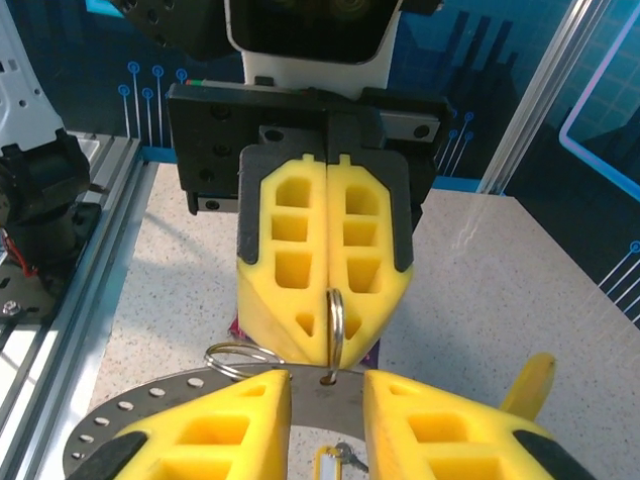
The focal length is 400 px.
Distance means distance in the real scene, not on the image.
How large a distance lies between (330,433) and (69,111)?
0.651m

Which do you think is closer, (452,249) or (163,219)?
(163,219)

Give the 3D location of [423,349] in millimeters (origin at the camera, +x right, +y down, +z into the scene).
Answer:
(121, 127, 459)

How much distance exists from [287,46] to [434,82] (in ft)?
2.245

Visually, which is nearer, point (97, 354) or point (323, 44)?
point (323, 44)

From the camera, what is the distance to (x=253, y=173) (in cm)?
11.9

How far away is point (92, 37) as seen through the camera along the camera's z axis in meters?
0.593

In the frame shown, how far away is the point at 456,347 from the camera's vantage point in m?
0.472

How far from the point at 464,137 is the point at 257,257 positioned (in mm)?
803

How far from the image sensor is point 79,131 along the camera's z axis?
67.9 centimetres

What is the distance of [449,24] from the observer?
0.668m

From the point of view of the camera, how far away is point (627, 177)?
606 mm

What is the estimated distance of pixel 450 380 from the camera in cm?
43.2

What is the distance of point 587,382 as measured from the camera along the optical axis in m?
0.469

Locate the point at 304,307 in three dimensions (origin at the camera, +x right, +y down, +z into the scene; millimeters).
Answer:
(-4, 18, 105)

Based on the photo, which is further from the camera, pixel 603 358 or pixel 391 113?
pixel 603 358

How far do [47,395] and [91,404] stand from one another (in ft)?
0.137
